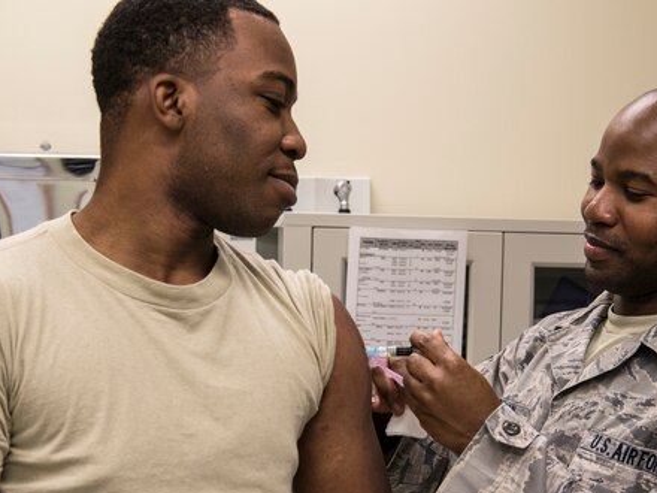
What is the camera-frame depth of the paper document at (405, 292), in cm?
229.5
